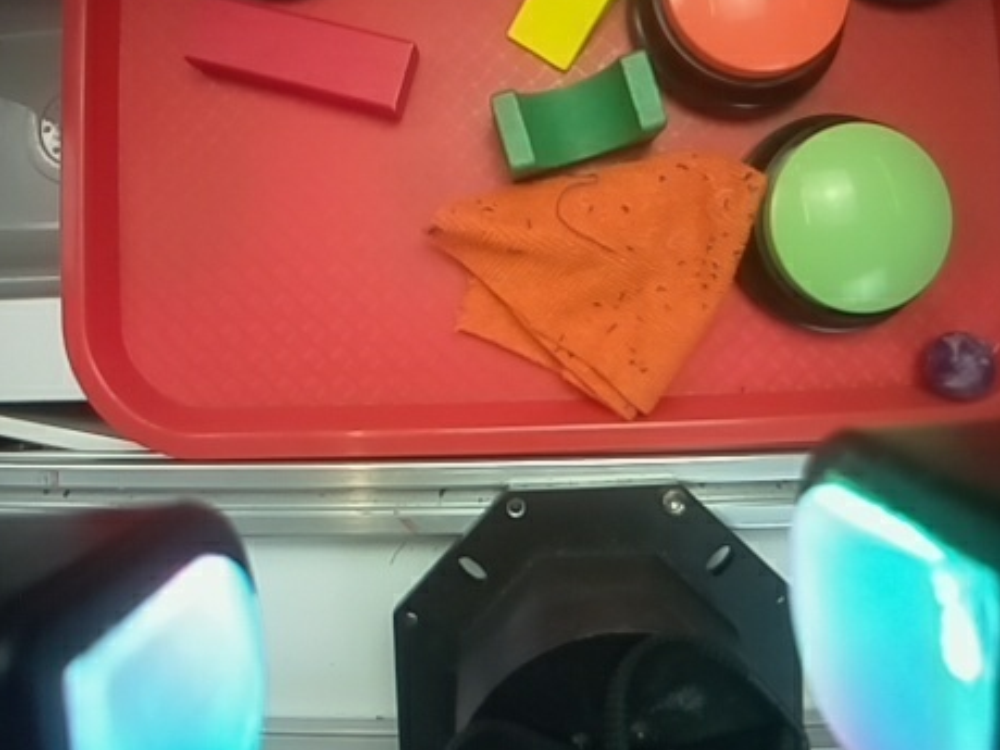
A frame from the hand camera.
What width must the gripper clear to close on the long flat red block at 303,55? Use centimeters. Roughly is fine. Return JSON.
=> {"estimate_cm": 3}
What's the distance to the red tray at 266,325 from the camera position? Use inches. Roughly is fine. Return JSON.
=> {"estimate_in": 11}
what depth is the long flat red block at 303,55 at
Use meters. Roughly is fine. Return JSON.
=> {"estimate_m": 0.28}
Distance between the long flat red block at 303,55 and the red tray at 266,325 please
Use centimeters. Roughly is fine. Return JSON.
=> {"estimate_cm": 11}
